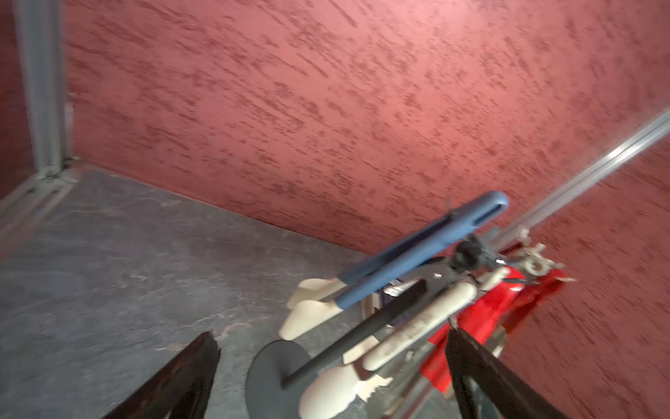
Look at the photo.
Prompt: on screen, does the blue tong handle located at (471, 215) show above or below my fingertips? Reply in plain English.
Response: In the image, the blue tong handle located at (471, 215) is above the fingertips.

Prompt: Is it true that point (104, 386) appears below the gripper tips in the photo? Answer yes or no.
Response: Yes.

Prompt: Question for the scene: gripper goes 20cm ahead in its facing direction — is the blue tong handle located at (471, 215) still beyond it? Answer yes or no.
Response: No

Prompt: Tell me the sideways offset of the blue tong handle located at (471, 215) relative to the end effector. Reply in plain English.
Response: The side-to-side move that centers the gripper on the blue tong handle located at (471, 215) is 109mm right.

